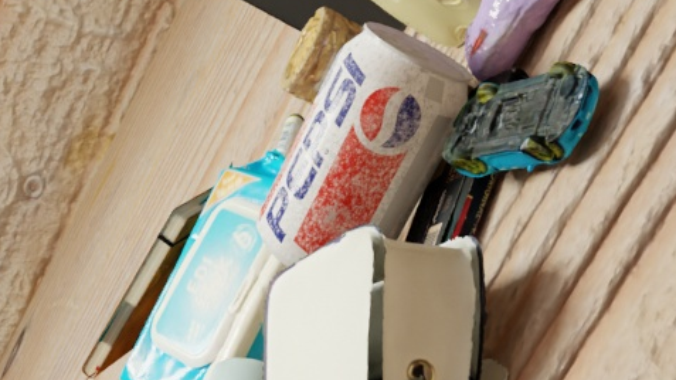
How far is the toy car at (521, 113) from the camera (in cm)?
64.3
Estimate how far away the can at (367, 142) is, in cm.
73.4
